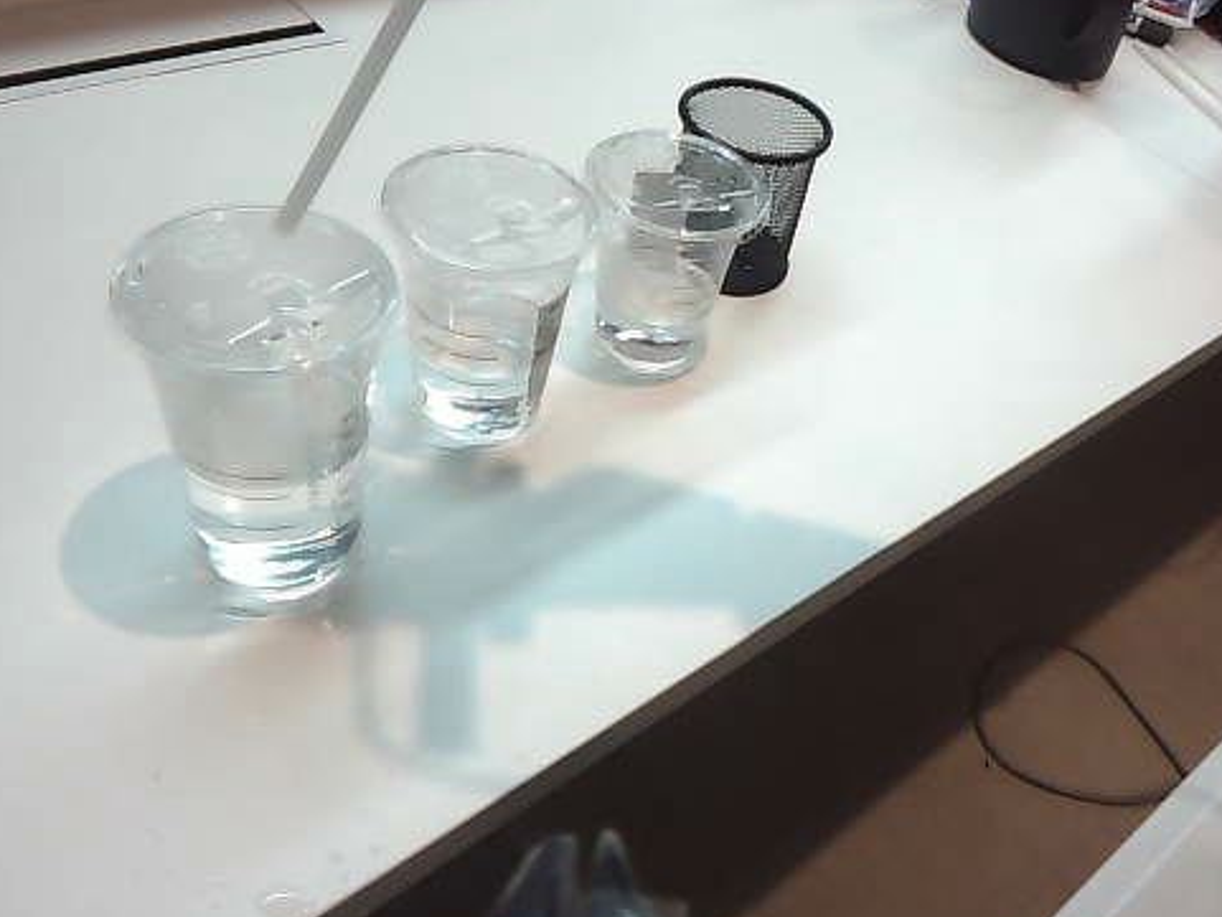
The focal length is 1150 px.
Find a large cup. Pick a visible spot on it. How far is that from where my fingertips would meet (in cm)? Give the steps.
Where the fingertips would meet: pixel (582, 886), depth ≈ 9.5 cm
Large cup: pixel (252, 318), depth ≈ 40.5 cm
Ahead = object depth - fingertip depth = 40.5 - 9.5 = 31.0 cm
Right of the fingertips ≈ -14.6 cm
Down from the fingertips ≈ -7.5 cm
Straight-line distance = √(ahead² + right² + down²) = √(31.0² + (-14.6)² + (-7.5)²) = 35.1 cm
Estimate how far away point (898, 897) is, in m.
1.258
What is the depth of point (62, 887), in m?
0.396
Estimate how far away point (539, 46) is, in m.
0.888
